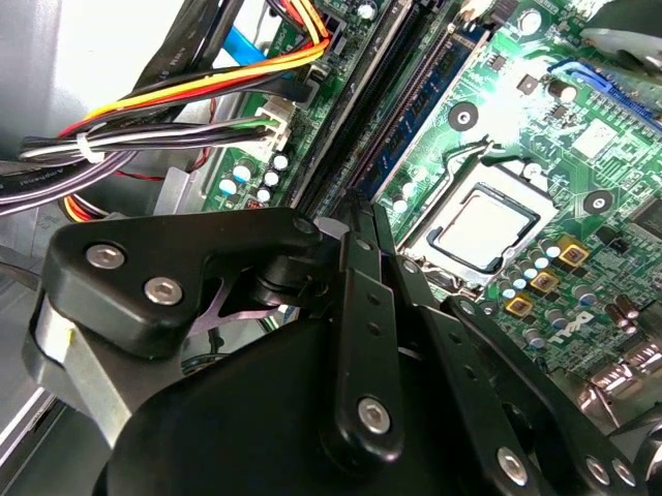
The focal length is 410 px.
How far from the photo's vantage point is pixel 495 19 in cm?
13.0

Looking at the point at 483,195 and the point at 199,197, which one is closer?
the point at 483,195

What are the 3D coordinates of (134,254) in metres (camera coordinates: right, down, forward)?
(-0.038, 0.002, 0.079)

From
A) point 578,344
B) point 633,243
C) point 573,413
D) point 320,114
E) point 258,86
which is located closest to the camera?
point 573,413

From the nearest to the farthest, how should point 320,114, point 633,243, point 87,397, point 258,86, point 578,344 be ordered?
point 87,397 < point 258,86 < point 320,114 < point 633,243 < point 578,344

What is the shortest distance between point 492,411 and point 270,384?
4.3cm

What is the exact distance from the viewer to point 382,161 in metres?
0.177

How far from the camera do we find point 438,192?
18.2 cm

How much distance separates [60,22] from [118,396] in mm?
182

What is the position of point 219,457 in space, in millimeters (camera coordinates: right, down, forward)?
(-15, 30, 56)

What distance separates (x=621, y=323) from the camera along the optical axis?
202 millimetres

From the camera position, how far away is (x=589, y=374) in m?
0.238

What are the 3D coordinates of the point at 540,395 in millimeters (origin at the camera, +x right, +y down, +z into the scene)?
(51, 36, 98)

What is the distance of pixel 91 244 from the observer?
0.076 metres

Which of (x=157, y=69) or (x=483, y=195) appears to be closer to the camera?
(x=157, y=69)

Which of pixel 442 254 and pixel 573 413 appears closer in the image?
pixel 573 413

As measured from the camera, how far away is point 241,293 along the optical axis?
11.4 cm

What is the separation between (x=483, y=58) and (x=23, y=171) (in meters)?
0.163

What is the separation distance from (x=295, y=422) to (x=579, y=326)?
20.9 centimetres

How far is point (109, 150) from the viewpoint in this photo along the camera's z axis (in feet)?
0.409

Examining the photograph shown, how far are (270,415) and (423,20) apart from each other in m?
0.140

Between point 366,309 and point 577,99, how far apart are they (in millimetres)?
132

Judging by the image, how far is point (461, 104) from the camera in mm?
163
